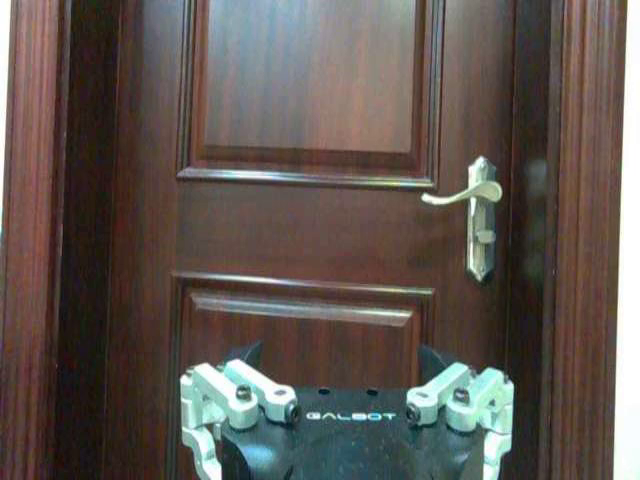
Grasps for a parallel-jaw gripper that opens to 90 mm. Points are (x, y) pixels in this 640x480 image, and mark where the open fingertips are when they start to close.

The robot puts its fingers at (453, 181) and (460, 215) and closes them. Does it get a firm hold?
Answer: Yes

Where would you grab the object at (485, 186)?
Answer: [[456, 184], [457, 210]]

